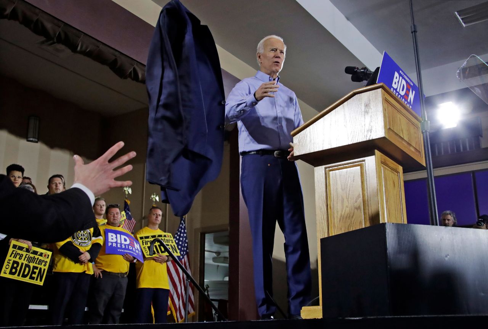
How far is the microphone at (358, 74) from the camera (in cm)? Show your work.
Edges: (344, 71), (373, 72)
Actual size parallel to the image plane ~ 14.1 cm
Size in pixels = sqrt((373 - 344)**2 + (72 - 71)**2) = 29 px
Focal length ~ 470 px
Depth = focal length * actual size / size in pixels = 470 * 14.1 / 29 = 228.5 cm
